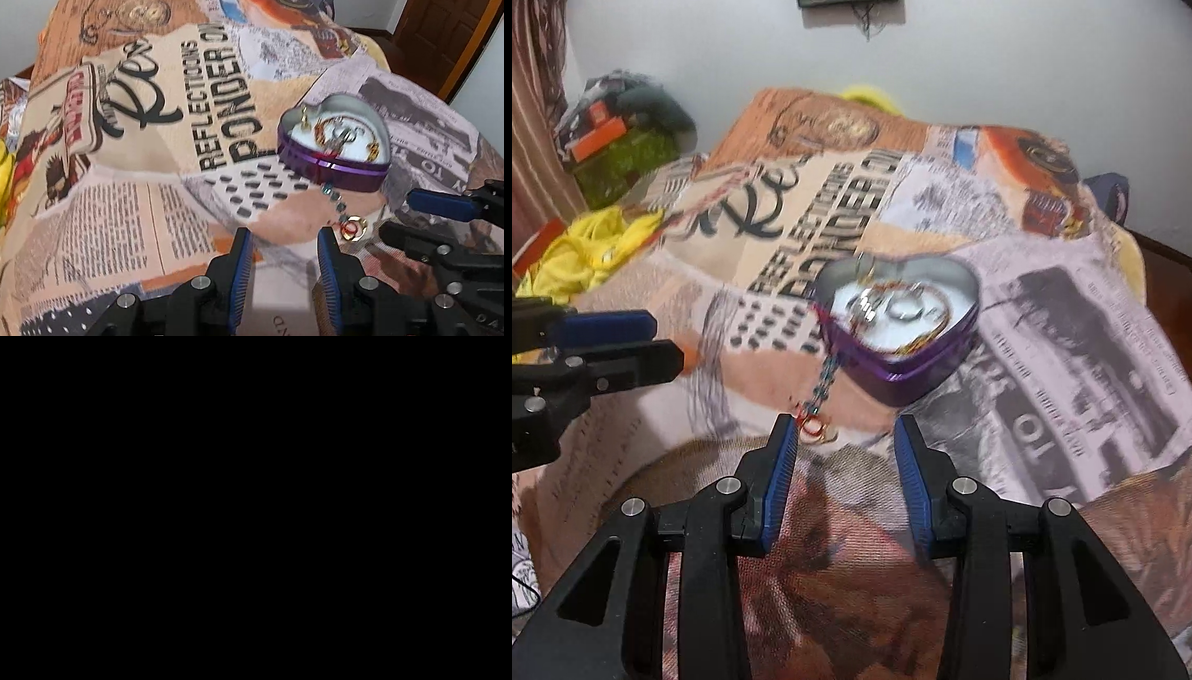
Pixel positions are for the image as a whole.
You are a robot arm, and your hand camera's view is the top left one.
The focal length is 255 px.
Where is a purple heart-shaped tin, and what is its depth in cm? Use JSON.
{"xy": [351, 175], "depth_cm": 19.6}
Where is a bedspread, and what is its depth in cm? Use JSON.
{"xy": [153, 169], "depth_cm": 18.9}
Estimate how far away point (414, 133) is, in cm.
26.6
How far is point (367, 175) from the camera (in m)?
0.193
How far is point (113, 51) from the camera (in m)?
0.335
